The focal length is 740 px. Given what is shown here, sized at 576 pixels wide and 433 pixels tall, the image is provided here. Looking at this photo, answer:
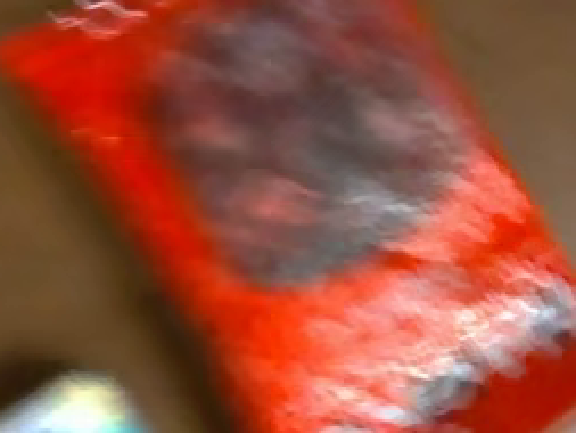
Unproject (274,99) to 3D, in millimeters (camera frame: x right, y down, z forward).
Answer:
(-4, -30, 197)

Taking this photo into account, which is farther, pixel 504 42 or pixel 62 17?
pixel 504 42

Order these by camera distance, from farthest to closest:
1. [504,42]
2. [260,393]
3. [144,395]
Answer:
1. [504,42]
2. [144,395]
3. [260,393]

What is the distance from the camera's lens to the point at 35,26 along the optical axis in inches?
8.70

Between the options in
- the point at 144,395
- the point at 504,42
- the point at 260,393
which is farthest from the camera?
the point at 504,42

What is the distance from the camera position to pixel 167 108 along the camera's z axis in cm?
19.4

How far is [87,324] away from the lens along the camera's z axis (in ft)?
0.694

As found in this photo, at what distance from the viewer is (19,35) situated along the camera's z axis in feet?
0.721

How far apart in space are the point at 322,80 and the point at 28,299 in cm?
10.3

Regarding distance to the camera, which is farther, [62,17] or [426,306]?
[62,17]

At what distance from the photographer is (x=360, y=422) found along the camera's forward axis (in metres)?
0.194

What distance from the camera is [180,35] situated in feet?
0.652

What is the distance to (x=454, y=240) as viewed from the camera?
200 millimetres

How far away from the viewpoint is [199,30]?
19.9 centimetres

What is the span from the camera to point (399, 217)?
0.647ft

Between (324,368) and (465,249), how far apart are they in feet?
0.165

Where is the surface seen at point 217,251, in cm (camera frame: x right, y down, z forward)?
(-1.8, 0.9, 18.9)

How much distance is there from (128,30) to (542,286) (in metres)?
0.133

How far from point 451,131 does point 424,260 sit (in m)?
0.037

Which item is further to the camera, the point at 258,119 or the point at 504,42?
the point at 504,42

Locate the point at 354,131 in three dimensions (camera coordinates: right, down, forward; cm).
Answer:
(1.7, -2.2, 19.8)

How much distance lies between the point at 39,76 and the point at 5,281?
2.33 inches
